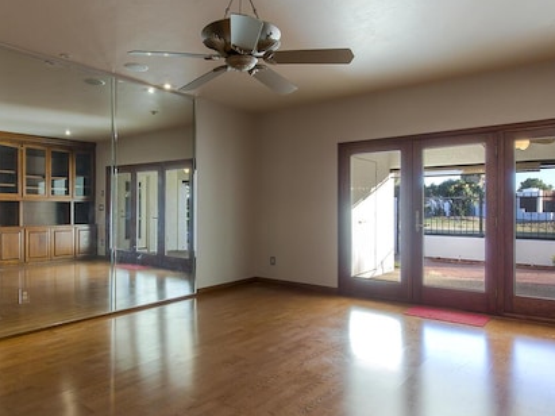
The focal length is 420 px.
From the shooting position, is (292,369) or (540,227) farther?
(540,227)

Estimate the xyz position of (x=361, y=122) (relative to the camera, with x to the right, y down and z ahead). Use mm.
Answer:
(1155, -1184, 6020)

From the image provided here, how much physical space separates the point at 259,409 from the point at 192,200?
3893mm

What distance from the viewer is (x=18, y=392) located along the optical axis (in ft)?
8.82

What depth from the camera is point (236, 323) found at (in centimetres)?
451

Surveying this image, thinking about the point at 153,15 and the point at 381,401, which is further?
the point at 153,15

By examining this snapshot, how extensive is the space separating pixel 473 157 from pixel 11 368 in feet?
17.2

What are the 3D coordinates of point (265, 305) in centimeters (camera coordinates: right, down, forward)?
(-16, 127, 539)

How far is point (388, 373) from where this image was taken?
316 centimetres

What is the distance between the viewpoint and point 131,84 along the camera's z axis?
5.20 metres

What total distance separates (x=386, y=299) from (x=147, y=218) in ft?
11.4

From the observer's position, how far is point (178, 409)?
2.50 m

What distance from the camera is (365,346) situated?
3799 millimetres

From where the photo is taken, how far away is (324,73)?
5.01 meters

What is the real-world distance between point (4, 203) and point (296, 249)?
3984 mm

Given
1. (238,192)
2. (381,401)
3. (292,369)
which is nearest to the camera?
(381,401)

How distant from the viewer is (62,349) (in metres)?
3.58

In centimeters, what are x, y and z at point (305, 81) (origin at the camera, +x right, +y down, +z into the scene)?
(34, -155, 533)

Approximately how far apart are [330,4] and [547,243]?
11.6ft

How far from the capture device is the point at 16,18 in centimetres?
348

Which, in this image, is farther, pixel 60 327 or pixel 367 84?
pixel 367 84

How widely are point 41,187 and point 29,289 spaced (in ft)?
4.58

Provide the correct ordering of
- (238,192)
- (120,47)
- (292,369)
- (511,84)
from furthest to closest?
(238,192), (511,84), (120,47), (292,369)
